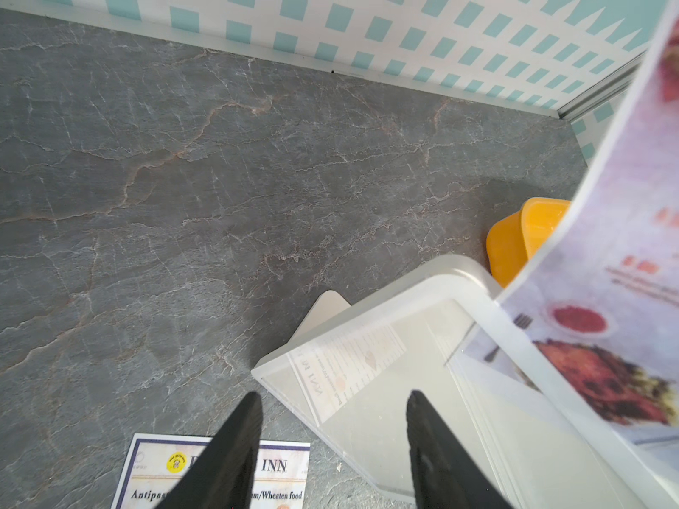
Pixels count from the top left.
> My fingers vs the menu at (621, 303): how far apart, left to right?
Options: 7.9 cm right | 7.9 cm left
7.9 cm right
